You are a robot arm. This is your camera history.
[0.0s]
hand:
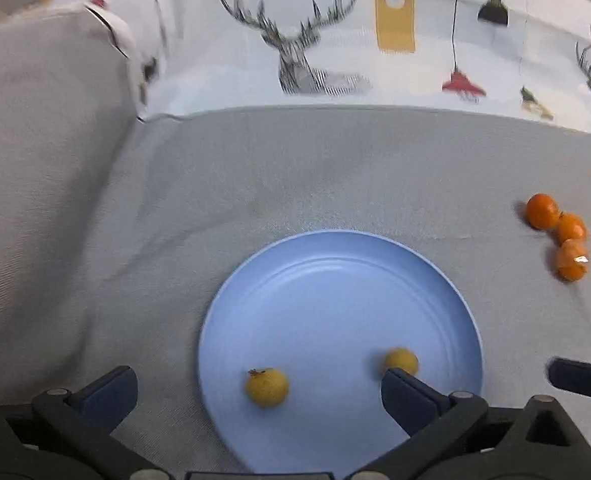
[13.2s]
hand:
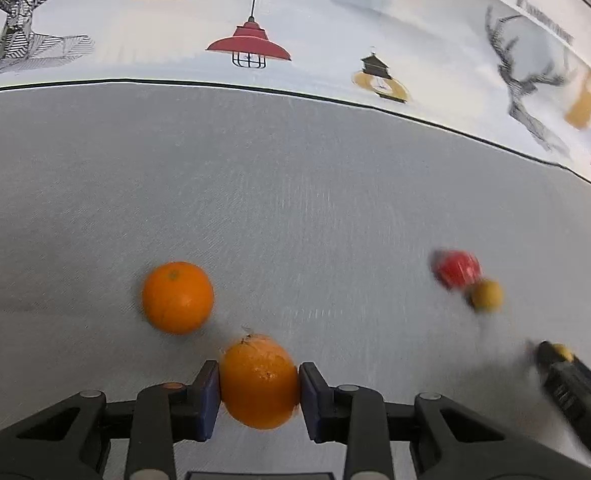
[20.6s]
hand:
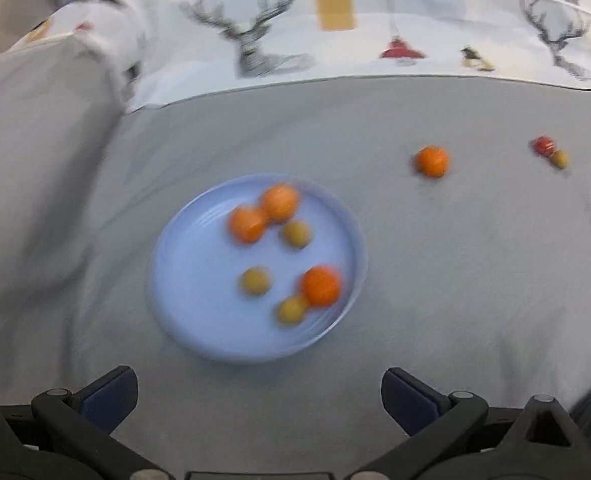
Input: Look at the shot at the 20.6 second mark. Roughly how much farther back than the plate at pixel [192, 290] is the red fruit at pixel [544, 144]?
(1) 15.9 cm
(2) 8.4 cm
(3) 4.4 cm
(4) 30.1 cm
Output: 2
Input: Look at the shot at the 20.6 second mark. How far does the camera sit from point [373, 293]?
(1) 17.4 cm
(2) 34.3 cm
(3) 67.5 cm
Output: 2
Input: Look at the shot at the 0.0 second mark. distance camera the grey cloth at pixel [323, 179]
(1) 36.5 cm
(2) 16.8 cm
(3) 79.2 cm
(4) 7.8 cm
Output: 1
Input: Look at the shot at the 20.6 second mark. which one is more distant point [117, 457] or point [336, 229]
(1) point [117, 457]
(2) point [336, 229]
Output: 2
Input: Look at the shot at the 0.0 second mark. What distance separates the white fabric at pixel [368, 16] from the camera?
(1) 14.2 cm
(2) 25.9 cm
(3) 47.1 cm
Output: 3
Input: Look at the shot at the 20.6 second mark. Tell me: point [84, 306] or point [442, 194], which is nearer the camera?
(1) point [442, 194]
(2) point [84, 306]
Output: 2
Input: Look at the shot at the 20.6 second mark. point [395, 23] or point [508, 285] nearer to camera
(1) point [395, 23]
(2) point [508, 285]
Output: 2
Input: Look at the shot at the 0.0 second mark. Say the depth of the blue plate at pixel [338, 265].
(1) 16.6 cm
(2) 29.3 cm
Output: 2
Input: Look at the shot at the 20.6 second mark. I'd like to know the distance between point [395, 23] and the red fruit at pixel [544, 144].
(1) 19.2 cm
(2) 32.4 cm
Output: 2
